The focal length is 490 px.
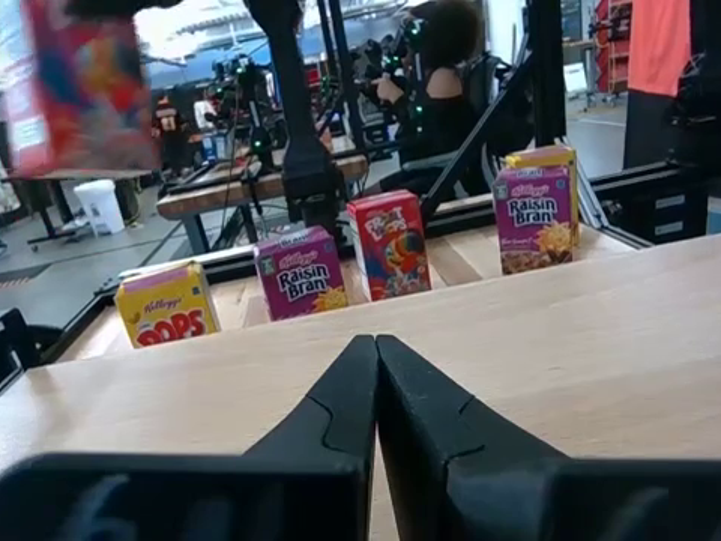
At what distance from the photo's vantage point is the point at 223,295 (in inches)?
27.76

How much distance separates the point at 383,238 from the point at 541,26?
15.64 inches

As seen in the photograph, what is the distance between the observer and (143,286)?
40.7cm

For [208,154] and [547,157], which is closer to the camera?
[547,157]

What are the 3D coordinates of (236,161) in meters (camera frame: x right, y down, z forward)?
(-0.587, -0.514, 2.276)

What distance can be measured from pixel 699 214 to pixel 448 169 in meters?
0.413

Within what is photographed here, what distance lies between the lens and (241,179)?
183.2cm

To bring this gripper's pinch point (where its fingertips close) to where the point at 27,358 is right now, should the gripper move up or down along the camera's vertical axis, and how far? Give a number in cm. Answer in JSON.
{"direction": "down", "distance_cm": 9.1}

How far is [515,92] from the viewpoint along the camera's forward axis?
28.45 inches

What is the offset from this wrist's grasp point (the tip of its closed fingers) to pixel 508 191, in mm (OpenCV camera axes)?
(153, -104, 418)

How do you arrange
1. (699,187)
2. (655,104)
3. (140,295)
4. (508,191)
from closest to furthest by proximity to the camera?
(140,295) → (508,191) → (699,187) → (655,104)

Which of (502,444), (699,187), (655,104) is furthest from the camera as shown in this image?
(655,104)

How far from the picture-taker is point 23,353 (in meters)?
0.587

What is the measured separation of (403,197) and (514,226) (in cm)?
12.4

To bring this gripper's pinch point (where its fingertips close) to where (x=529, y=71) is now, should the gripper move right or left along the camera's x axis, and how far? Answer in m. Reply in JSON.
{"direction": "right", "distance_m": 0.236}

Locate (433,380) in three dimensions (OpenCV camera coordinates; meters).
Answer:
(0.012, 0.018, 0.082)

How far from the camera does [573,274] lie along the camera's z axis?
22.1 centimetres

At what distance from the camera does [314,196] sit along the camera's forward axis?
0.723 meters

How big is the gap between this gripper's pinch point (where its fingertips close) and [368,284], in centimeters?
45.8

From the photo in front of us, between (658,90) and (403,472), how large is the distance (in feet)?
13.271

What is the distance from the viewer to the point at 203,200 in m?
1.766

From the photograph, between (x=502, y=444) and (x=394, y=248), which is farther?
(x=394, y=248)

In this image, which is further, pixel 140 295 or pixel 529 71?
pixel 529 71

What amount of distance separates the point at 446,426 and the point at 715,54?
914 millimetres

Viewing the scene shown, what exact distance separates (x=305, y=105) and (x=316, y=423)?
668mm

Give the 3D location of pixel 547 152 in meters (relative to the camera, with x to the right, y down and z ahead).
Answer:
(0.228, -0.144, 0.607)

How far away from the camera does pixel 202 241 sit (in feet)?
6.024
